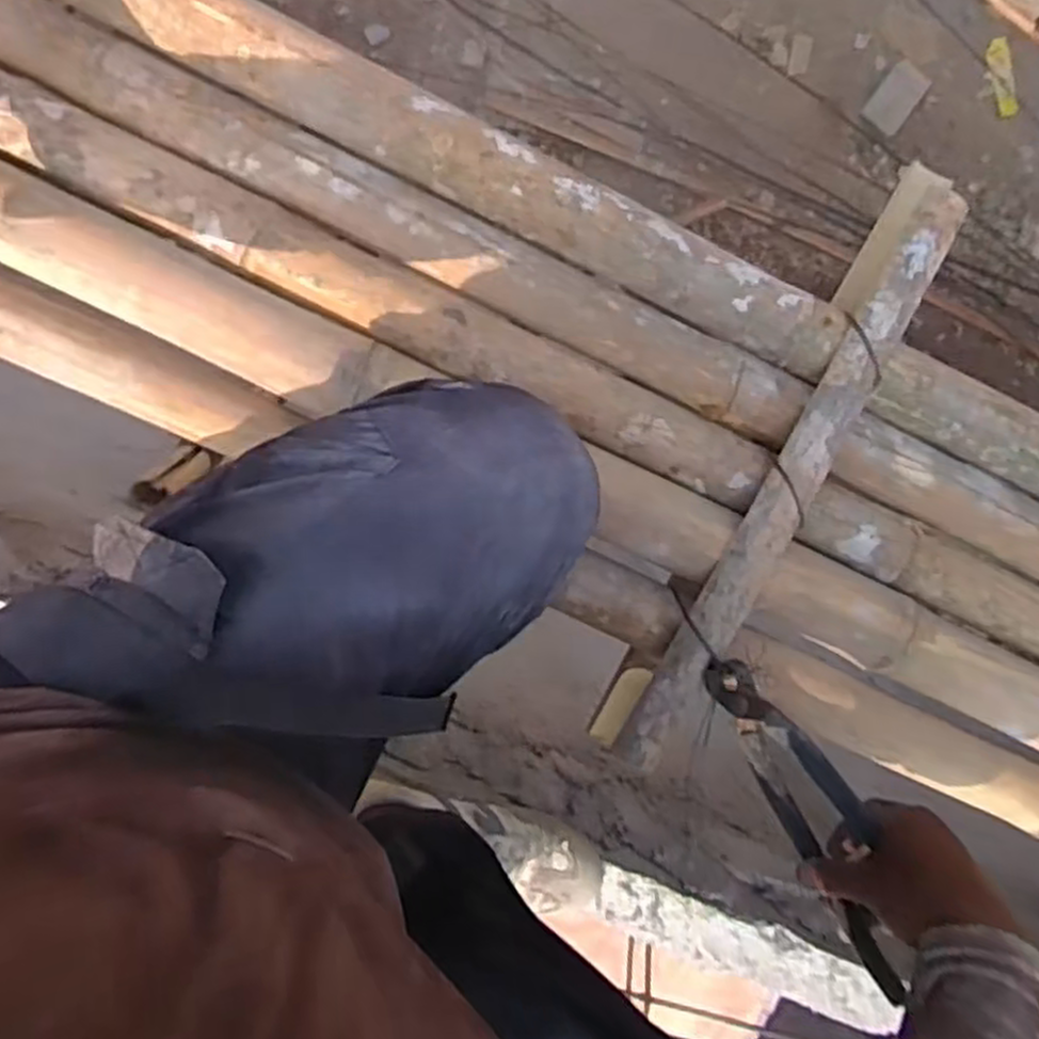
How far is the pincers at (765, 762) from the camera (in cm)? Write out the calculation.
Opposite edges: (711, 657), (904, 988)
Physical size ≈ 26.6 cm
Apparent size = √((904 - 711)² + (988 - 657)²) = 383 px
Focal length ≈ 830 px
Distance = focal length × physical size / apparent size = 830 × 26.6 / 383 = 57.6 cm
